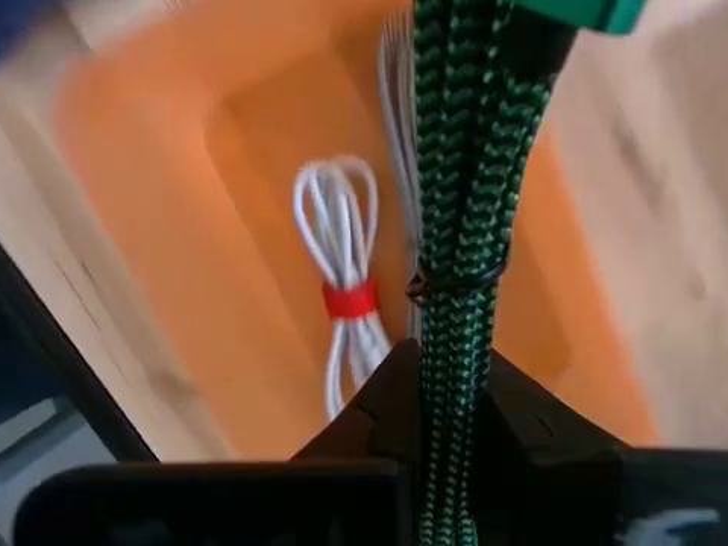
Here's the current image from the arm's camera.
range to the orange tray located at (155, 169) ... 8.7 inches.
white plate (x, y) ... No white plate in this image.
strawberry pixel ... Strawberry not found.
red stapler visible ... No.
